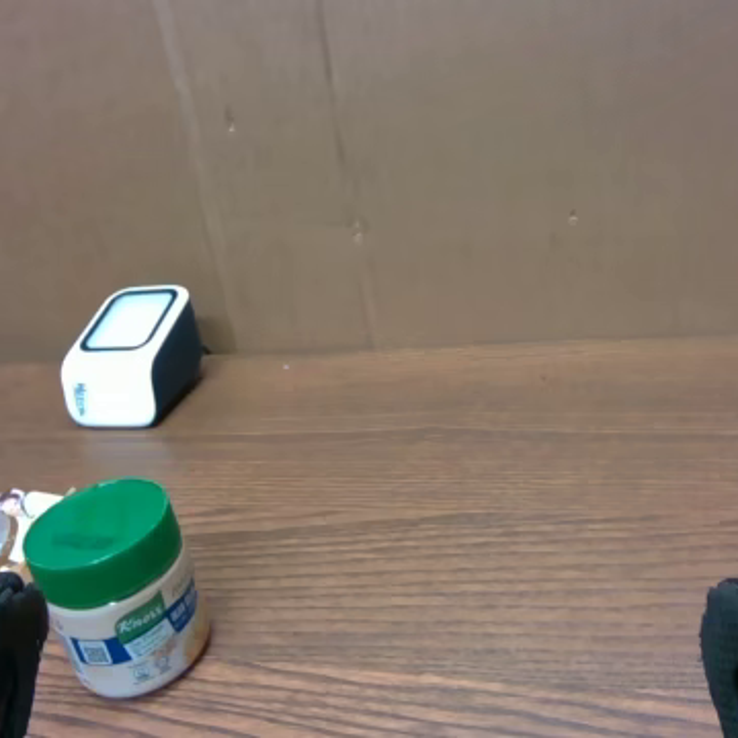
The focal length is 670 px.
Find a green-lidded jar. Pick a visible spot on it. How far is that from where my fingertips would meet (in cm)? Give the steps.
Where the fingertips would meet: at (384, 610), depth ≈ 9.5 cm
Green-lidded jar: at (101, 544), depth ≈ 29.1 cm
Forward = object depth − fingertip depth = 29.1 − 9.5 = 19.6 cm
Right of the fingertips ≈ -12.4 cm
Down from the fingertips ≈ 4.3 cm
Total distance = √(forward² + right² + down²) = √(19.6² + (-12.4)² + 4.3²) = 23.6 cm
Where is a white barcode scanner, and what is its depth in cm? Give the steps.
Location: (130, 372)
Opposite edges: (66, 356), (199, 356)
Size in pixels = 199 − 66 = 133 px
Physical size ≈ 11.5 cm
Depth = focal length × physical size ÷ size in pixels = 670 × 11.5 ÷ 133 = 57.9 cm
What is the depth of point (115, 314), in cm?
61.1
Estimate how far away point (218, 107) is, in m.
0.599
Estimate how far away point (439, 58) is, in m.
0.542
